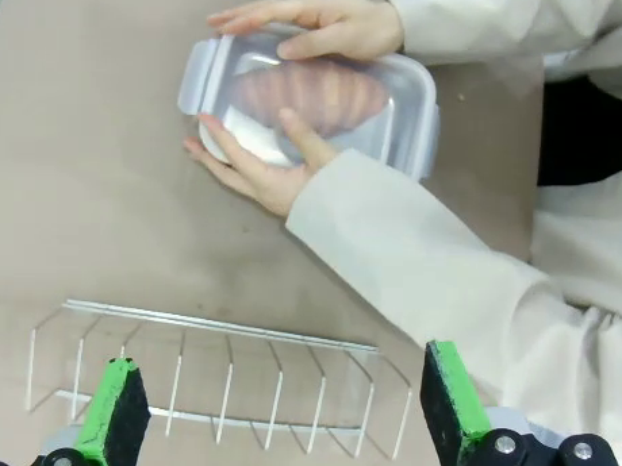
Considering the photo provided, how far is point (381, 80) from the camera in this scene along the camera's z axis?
1.425ft

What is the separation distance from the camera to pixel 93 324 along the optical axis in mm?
423

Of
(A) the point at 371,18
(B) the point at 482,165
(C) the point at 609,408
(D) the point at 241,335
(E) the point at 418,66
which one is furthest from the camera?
(B) the point at 482,165

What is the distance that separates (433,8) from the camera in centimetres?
36.1

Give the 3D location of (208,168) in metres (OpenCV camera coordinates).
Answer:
(-0.088, -0.057, 0.417)

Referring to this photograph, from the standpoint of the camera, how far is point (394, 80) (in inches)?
16.99

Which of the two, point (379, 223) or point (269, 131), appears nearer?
point (379, 223)

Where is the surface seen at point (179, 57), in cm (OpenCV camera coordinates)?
(-12.8, -17.3, 45.0)

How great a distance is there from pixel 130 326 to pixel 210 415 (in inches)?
4.50

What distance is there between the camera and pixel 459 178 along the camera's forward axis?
0.49 metres

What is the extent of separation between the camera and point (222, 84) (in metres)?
0.41

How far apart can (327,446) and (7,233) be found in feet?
1.25

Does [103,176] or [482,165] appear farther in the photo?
[482,165]

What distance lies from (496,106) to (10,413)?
1.999 ft

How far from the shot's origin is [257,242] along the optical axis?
45.4 centimetres

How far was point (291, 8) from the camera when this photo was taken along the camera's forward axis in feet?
1.15

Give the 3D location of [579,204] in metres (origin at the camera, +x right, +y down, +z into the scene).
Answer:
(0.279, -0.032, 0.459)

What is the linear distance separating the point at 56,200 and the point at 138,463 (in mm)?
269

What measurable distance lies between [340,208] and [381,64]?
0.508ft

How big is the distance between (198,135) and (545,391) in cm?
36.9

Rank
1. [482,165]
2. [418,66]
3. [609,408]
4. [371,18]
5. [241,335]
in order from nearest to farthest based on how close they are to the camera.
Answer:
[609,408] < [371,18] < [418,66] < [241,335] < [482,165]

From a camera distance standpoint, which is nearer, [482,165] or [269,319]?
[269,319]

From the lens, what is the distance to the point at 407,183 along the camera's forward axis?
0.35 meters
